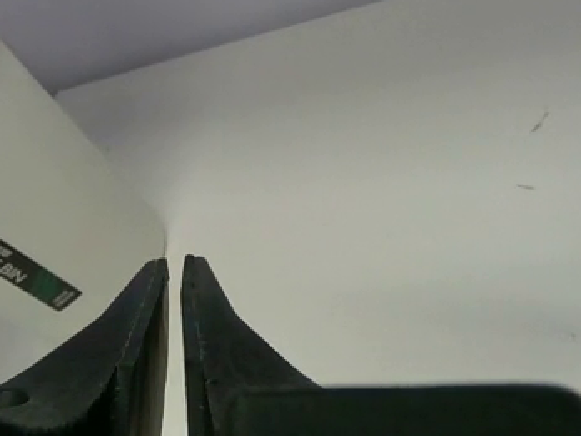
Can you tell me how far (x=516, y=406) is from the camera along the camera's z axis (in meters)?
0.035

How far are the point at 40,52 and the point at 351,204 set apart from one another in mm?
563

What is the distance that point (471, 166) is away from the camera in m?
0.480

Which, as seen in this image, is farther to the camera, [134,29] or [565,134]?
[134,29]

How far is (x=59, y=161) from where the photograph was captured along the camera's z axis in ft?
1.575

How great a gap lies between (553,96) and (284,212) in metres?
0.212

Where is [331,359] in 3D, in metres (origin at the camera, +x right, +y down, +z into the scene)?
(0.025, 0.092, 0.441)

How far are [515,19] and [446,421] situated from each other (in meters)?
0.565

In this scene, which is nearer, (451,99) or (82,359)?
(82,359)

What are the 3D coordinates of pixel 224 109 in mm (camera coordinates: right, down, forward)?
(-69, -112, 676)

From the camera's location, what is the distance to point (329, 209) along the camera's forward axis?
1.706 feet

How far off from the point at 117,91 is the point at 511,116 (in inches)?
20.11

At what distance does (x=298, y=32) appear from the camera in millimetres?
694

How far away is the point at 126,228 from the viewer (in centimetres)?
54.2

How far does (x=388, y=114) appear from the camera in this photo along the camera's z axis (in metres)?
0.554

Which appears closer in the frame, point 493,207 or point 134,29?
point 493,207

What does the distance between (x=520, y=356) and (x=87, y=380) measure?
0.340 meters

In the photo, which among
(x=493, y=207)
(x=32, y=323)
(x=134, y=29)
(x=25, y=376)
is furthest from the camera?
(x=134, y=29)

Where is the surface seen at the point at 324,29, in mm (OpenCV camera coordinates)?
(33, -191, 672)

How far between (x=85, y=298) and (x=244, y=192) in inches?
6.44

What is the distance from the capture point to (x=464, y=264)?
436 millimetres

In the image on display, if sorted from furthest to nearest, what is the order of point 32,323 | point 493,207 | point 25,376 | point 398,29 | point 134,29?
point 134,29 > point 398,29 > point 32,323 > point 493,207 > point 25,376

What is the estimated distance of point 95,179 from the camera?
51.8 centimetres
